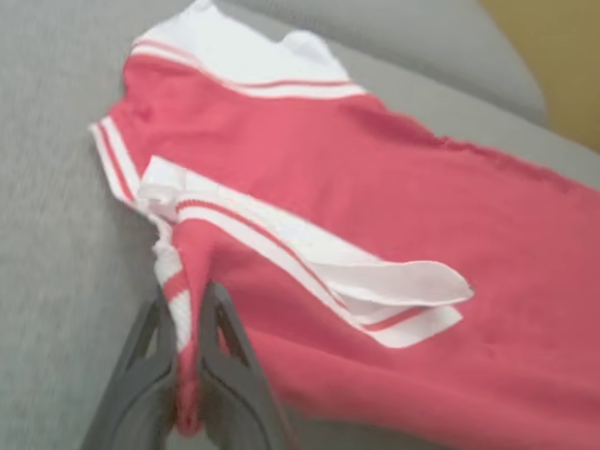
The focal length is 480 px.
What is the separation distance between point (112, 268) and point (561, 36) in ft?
3.013

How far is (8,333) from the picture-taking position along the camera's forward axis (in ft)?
0.462

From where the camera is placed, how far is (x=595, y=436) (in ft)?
0.764

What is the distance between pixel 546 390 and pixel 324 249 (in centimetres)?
12.4

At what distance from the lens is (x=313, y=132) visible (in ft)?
0.958

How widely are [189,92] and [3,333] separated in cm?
16.4

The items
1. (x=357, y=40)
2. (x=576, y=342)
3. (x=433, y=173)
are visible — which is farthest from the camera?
(x=357, y=40)

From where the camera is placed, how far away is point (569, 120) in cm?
83.3

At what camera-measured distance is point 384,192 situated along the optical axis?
29.0cm

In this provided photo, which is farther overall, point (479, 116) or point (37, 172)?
point (479, 116)

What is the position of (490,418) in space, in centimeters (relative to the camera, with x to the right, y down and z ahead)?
(6.9, 7.1, 18.7)

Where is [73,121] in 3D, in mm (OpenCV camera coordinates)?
(-106, -50, 210)

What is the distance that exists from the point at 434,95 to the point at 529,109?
378 millimetres

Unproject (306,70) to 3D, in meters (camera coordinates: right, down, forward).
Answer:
(0.003, -0.101, 0.326)

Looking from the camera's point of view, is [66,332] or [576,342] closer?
[66,332]

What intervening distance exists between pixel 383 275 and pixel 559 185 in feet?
0.923

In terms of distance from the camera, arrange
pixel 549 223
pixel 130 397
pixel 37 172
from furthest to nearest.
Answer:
1. pixel 549 223
2. pixel 37 172
3. pixel 130 397

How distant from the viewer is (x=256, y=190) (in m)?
0.232

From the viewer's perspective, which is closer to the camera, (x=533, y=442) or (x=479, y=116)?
(x=533, y=442)

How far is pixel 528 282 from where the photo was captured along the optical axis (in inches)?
12.07

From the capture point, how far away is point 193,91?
26.0 cm

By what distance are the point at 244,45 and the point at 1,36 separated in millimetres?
148

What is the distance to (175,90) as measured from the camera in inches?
9.99
